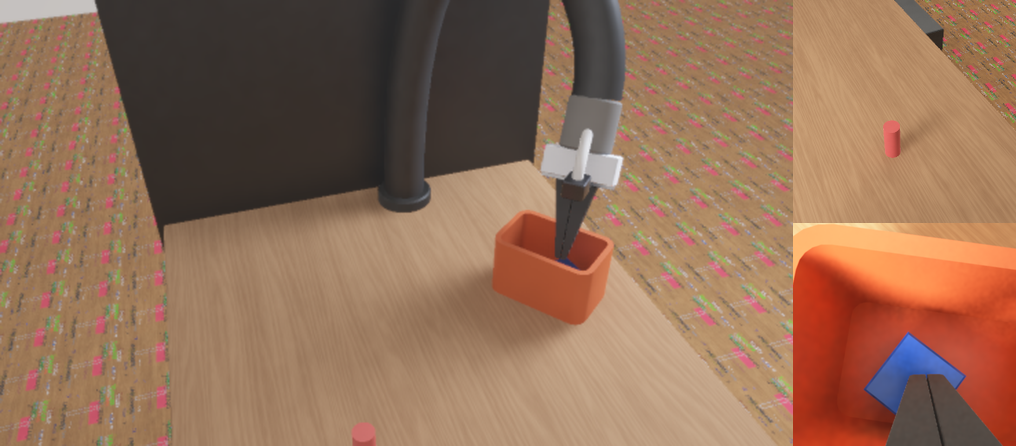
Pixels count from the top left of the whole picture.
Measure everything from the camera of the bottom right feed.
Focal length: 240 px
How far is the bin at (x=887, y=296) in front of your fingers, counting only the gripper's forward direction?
About 1.9 in
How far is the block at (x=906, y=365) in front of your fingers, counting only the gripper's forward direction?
About 0.7 in
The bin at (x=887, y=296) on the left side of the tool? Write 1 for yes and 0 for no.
1
